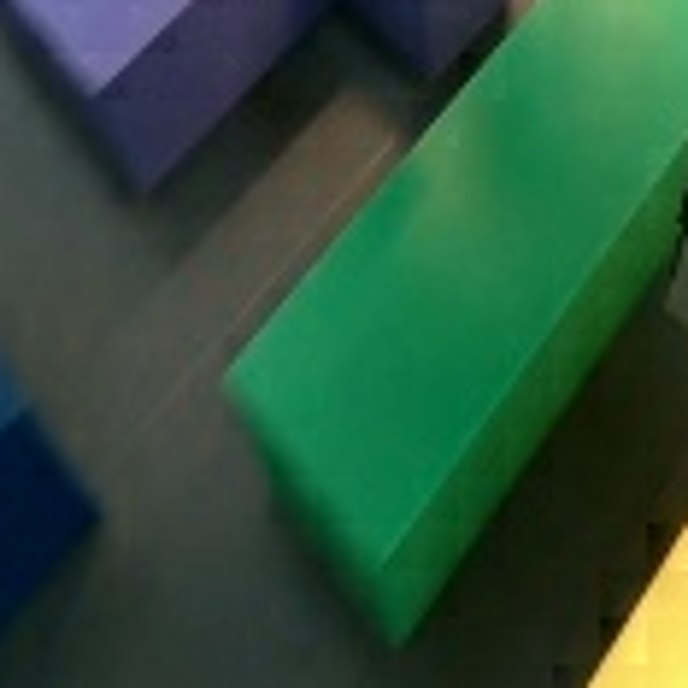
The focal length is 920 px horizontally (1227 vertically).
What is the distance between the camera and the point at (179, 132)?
21.5 cm
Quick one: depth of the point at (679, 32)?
16.9 cm
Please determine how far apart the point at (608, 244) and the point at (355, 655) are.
7.3 cm
